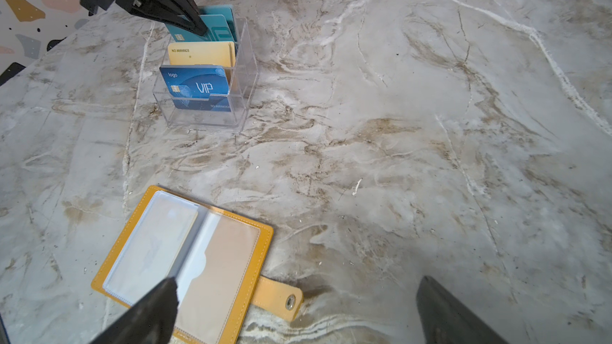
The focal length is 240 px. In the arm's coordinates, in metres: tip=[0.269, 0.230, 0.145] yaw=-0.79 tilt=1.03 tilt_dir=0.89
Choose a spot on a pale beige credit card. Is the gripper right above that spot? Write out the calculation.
Pale beige credit card: at (186, 53)
Where the gripper would land: (322, 301)
Error right in the image ~ -0.149 m
Error up in the image ~ 0.249 m
Image right, in the arm's axes = (cos(yaw), sin(yaw)) = (cos(-0.79), sin(-0.79)) = (0.704, -0.710)
Image up, in the arm's axes = (-sin(yaw), cos(yaw)) = (0.710, 0.704)
Move = error right * image right + error up * image up = -0.149 * (0.704, -0.710) + 0.249 * (0.710, 0.704) = (0.072, 0.281) m
Goal = tip + move = (0.269, 0.230) + (0.072, 0.281) = (0.341, 0.511) m
Length of the move = sqrt(0.072**2 + 0.281**2) = 0.290 m
Lined up (within 0.02 m)? 0.290 >= 0.02, so no
